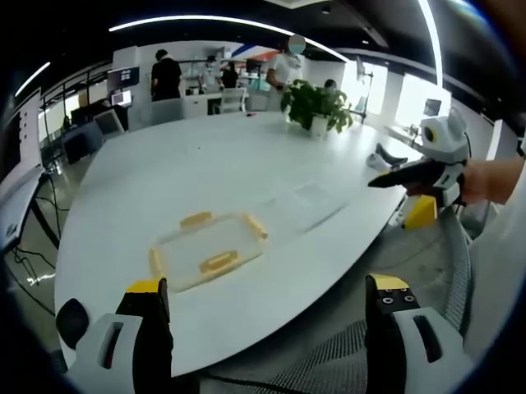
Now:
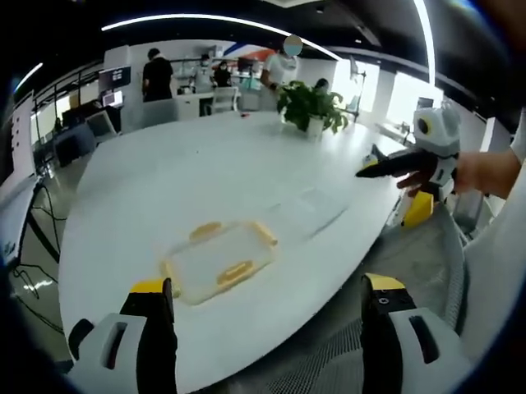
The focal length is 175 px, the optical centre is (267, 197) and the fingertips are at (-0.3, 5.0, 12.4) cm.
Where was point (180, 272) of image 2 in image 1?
[168, 260]
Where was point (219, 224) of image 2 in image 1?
[209, 215]
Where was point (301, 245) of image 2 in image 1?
[294, 239]
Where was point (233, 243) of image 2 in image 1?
[223, 234]
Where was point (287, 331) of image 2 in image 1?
[277, 322]
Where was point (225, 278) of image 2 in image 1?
[208, 267]
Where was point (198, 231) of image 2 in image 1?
[187, 221]
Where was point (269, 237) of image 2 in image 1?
[259, 230]
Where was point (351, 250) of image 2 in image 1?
[347, 247]
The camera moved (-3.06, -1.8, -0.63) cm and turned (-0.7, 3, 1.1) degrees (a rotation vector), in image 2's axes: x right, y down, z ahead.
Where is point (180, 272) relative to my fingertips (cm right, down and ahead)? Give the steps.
In image 1: (168, 260)
Lens distortion: too large to triangulate
Estimated depth ~ 23.5 cm
Right of the camera ~ -13.8 cm
Down from the camera ~ 11.9 cm
From the fingertips = (right, down, depth) - fingertips = (-13.8, 11.9, 23.5) - (-0.3, 5.0, 12.4) = (-13.5, 6.9, 11.1) cm
Is that point where the fingertips would close? no
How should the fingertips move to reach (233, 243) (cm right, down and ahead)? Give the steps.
In image 1: (223, 234)
Lens distortion: small
Corrected for the turn = (223, 234) rotated by (0.7, -3, -1.1) degrees = (214, 233)
Shift in x = 214 - 233 = -19 px
Pixels from centre = 214 - 267 = -53 px
Depth = (focal length * move right - pixels from centre * move ahead) / shift = (175 * (-3.06) - (-53) * (-0.63)) / (-19) = (-535.5 - 33.39) / (-19) = -568.89 / (-19) = 29.9 cm
Right of the camera ~ -6.0 cm
Down from the camera ~ 8.1 cm
From the fingertips = (right, down, depth) - fingertips = (-6.0, 8.1, 29.9) - (-0.3, 5.0, 12.4) = (-5.7, 3.1, 17.5) cm
Is that point where the fingertips would close? no
